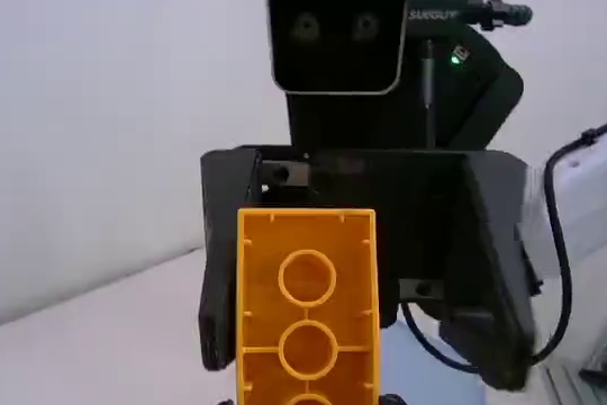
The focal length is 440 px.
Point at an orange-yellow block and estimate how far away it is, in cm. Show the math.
Location: (306, 321)
Edge pixels: (237, 357), (378, 357)
Size in pixels = 378 - 237 = 141 px
Real size ≈ 3.0 cm
Depth = focal length · real size / size in pixels = 440 · 3.0 / 141 = 9.4 cm
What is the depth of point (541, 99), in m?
0.681
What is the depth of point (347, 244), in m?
0.102
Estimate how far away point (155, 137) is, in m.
0.601
